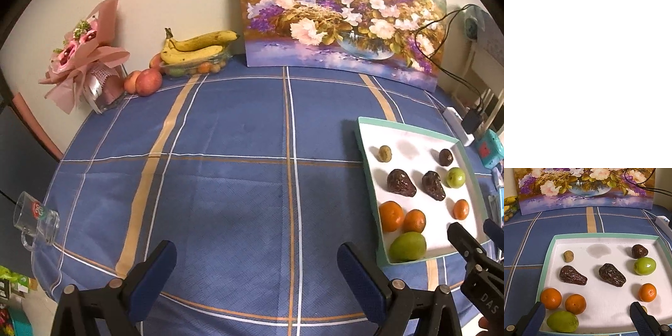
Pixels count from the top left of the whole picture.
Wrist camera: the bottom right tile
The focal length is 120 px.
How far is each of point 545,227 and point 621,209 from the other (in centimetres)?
30.1

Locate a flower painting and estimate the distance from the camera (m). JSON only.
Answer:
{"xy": [585, 172], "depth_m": 0.400}

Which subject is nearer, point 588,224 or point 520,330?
point 520,330

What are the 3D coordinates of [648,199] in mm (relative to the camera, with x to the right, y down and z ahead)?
(261, -242, 453)

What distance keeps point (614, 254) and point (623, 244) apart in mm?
49

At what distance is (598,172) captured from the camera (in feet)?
1.311

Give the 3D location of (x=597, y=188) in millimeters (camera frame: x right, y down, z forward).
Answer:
(38, -255, 439)

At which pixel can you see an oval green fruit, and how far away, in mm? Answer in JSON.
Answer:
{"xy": [562, 321], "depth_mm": 154}

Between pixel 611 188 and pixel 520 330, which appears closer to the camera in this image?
pixel 520 330

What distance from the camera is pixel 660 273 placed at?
24.8cm

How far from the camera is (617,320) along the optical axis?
0.596 feet

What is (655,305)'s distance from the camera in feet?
0.639

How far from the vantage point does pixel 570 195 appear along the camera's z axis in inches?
17.73

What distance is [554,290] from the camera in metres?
0.196

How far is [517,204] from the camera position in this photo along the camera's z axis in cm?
49.7

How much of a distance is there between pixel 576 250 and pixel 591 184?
300mm

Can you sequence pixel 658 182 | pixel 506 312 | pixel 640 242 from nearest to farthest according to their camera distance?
pixel 506 312 → pixel 640 242 → pixel 658 182

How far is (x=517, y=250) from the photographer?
1.038ft

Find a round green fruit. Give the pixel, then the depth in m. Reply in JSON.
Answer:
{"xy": [644, 265], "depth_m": 0.224}

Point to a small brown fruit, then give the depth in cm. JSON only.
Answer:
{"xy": [639, 251], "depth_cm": 26.3}

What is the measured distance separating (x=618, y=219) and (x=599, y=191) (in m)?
0.150
